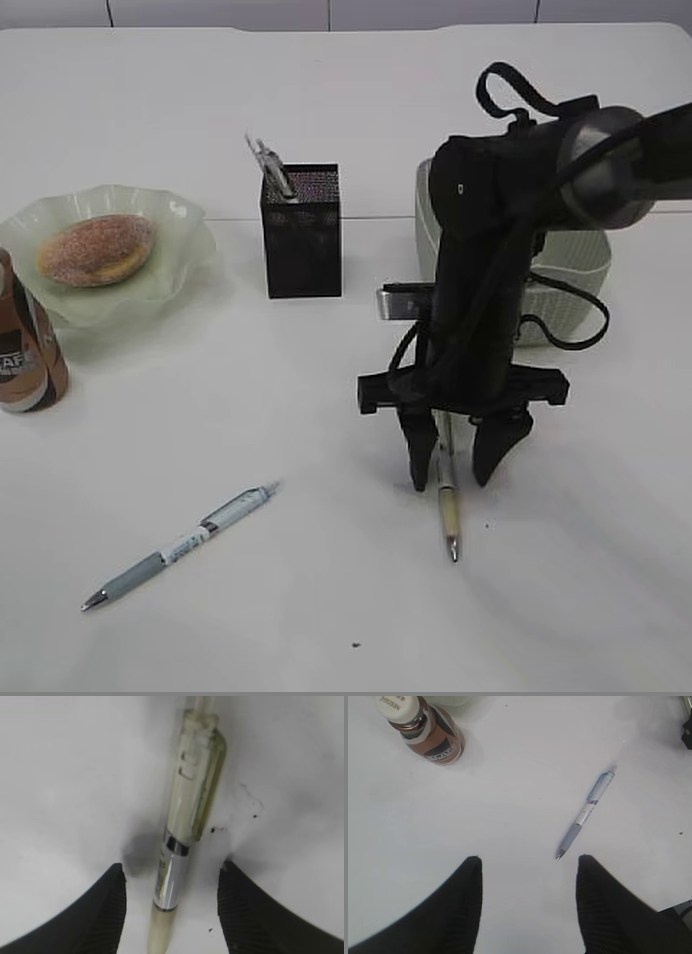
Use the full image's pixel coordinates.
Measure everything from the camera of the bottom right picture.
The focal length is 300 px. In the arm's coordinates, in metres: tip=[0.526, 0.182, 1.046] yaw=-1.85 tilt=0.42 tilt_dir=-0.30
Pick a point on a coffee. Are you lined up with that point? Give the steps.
Coffee: at (431, 731)
Spot straight below the gripper: (524, 833)
Error right in the picture ~ -0.093 m
Error up in the picture ~ 0.106 m
Picture right, in the arm's axes = (cos(yaw), sin(yaw)) = (cos(-1.85), sin(-1.85)) = (-0.276, -0.961)
Picture up, in the arm's axes = (-sin(yaw), cos(yaw)) = (0.961, -0.276)
Move = error right * picture right + error up * picture up = -0.093 * (-0.276, -0.961) + 0.106 * (0.961, -0.276) = (0.128, 0.060) m
New position = tip + move = (0.526, 0.182) + (0.128, 0.060) = (0.654, 0.242) m
Distance to move = sqrt(0.128**2 + 0.060**2) = 0.141 m
Lined up (within 0.02 m)? 0.141 >= 0.02, so no
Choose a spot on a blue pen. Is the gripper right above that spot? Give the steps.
Blue pen: at (587, 813)
Spot straight below the gripper: (524, 833)
Error right in the picture ~ 0.084 m
Error up in the picture ~ 0.027 m
Picture right, in the arm's axes = (cos(yaw), sin(yaw)) = (cos(-1.85), sin(-1.85)) = (-0.276, -0.961)
Picture up, in the arm's axes = (-sin(yaw), cos(yaw)) = (0.961, -0.276)
Move = error right * picture right + error up * picture up = 0.084 * (-0.276, -0.961) + 0.027 * (0.961, -0.276) = (0.003, -0.088) m
New position = tip + move = (0.526, 0.182) + (0.003, -0.088) = (0.529, 0.094) m
Distance to move = sqrt(0.003**2 + (-0.088)**2) = 0.088 m
Lined up (within 0.02 m)? 0.088 >= 0.02, so no
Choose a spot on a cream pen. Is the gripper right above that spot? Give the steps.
Cream pen: at (688, 697)
Spot straight below the gripper: (524, 833)
Error right in the picture ~ 0.224 m
Error up in the picture ~ 0.188 m
Picture right, in the arm's axes = (cos(yaw), sin(yaw)) = (cos(-1.85), sin(-1.85)) = (-0.276, -0.961)
Picture up, in the arm's axes = (-sin(yaw), cos(yaw)) = (0.961, -0.276)
Move = error right * picture right + error up * picture up = 0.224 * (-0.276, -0.961) + 0.188 * (0.961, -0.276) = (0.119, -0.267) m
New position = tip + move = (0.526, 0.182) + (0.119, -0.267) = (0.645, -0.085) m
Distance to move = sqrt(0.119**2 + (-0.267)**2) = 0.292 m
Lined up (within 0.02 m)? 0.292 >= 0.02, so no
